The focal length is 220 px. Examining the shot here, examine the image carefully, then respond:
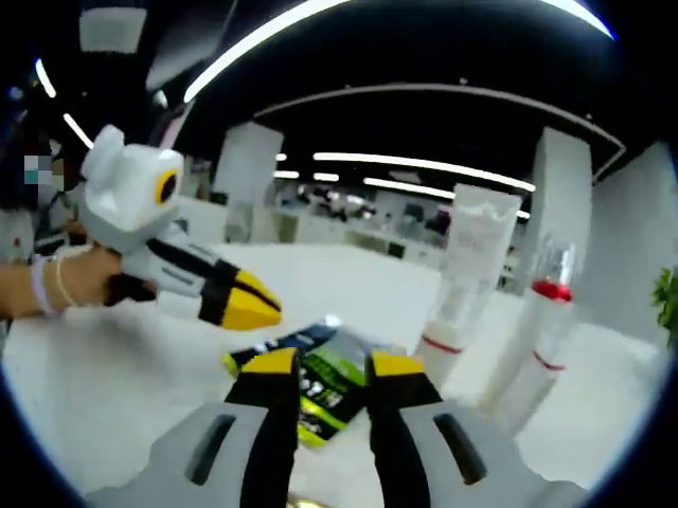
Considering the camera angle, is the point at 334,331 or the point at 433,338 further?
the point at 334,331

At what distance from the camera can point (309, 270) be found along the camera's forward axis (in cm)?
52.5

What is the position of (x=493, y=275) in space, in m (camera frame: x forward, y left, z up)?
(0.147, -0.125, -0.017)

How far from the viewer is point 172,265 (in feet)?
0.446

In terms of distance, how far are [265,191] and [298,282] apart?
419.3 centimetres

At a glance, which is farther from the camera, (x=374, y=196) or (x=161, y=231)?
(x=374, y=196)

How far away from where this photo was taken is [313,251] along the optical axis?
0.759 m

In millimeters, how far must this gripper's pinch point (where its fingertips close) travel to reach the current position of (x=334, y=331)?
147

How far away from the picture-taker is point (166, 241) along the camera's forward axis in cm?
14.8

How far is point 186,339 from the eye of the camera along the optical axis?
0.179 m

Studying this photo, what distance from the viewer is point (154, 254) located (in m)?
0.128

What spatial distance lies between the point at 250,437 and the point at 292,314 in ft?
0.831

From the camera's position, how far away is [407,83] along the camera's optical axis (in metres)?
2.079

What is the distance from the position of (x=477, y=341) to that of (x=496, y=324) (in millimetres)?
138

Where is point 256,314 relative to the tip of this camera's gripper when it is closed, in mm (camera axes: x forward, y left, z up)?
(35, 72, 8)

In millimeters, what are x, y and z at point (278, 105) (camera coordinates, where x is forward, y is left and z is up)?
(3295, 1019, 2658)

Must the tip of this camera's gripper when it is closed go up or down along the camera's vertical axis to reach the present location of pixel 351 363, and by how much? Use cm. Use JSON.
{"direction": "down", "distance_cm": 5.5}

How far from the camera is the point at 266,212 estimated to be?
11.233 ft

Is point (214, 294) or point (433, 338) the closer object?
point (433, 338)

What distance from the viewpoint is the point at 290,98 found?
3130mm

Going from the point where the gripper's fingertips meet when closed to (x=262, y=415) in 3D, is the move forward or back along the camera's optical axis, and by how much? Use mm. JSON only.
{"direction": "back", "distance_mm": 71}

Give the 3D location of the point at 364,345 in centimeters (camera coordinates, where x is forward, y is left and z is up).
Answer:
(24.8, -3.5, -10.8)

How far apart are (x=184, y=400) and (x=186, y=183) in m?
5.276

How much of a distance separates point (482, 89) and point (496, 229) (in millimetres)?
2692

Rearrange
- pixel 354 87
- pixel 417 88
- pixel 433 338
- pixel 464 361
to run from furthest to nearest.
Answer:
pixel 354 87 > pixel 417 88 > pixel 464 361 > pixel 433 338

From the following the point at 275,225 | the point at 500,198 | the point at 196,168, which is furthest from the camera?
the point at 196,168

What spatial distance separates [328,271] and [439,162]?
14.344 ft
